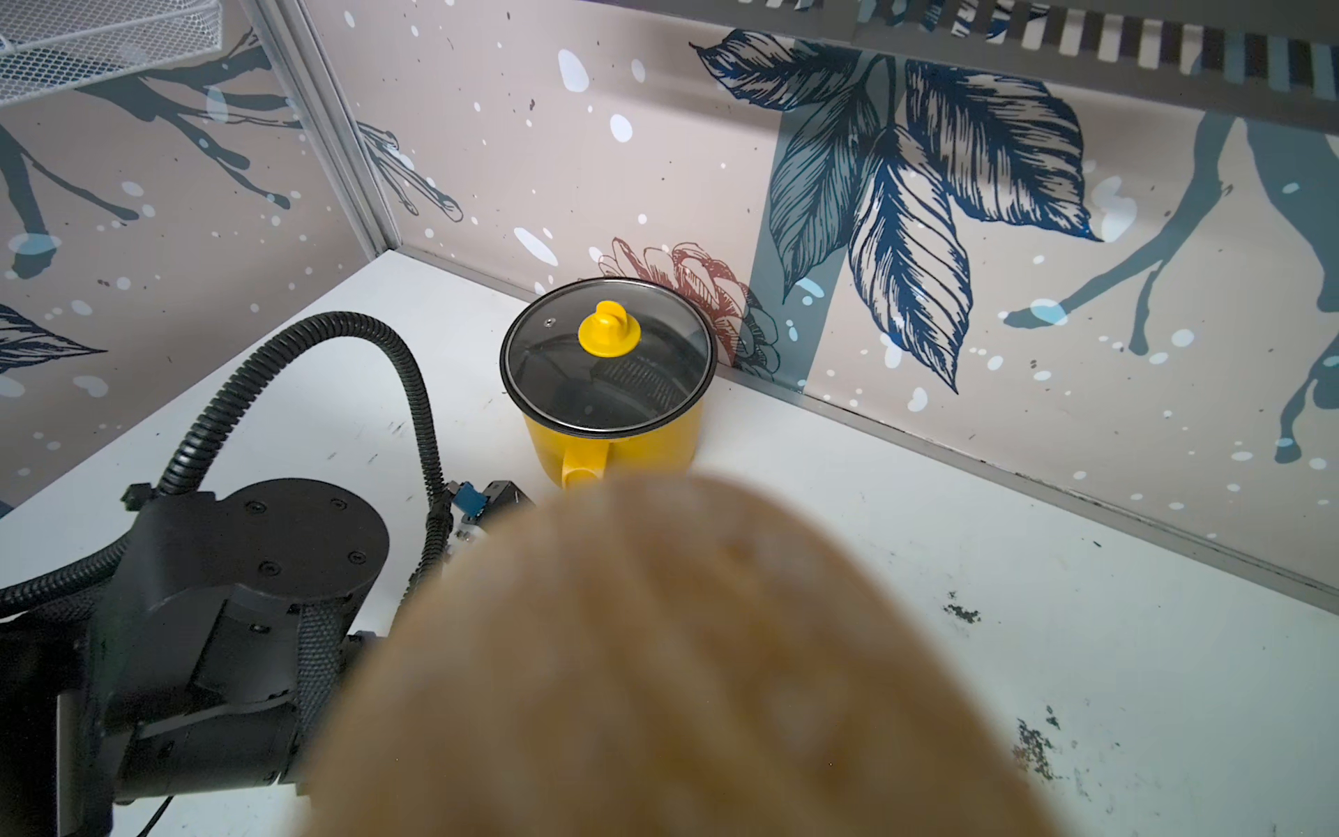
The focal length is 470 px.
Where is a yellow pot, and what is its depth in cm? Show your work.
Position in the image: (611, 347)
Edge pixels: (508, 393), (714, 364)
Apparent size = √((714 - 508)² + (393 - 364)²) = 208 px
Actual size ≈ 15.9 cm
Depth = focal length × actual size / apparent size = 470 × 15.9 / 208 = 35.9 cm
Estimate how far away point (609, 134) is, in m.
0.461
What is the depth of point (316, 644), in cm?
16.7
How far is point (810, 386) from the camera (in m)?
0.544
